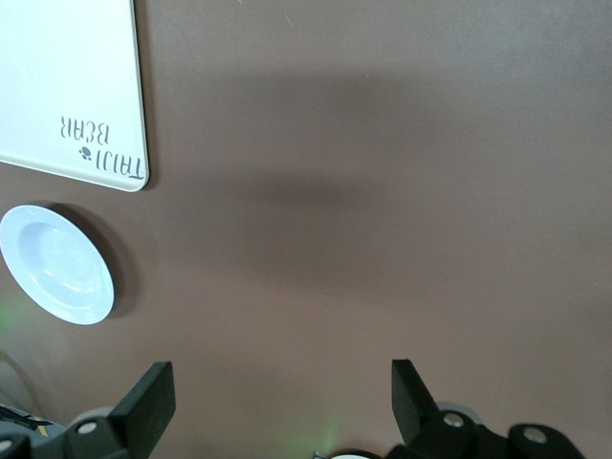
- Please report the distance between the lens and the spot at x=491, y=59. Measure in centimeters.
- It's about 33.1 cm away.
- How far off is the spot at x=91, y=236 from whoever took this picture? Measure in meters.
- Roughly 0.583 m.
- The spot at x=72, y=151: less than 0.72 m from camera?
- Yes.
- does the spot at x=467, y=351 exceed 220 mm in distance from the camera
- Yes.
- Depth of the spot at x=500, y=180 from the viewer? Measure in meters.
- Roughly 0.370 m.
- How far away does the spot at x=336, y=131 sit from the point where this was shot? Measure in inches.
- That's 15.7 in.
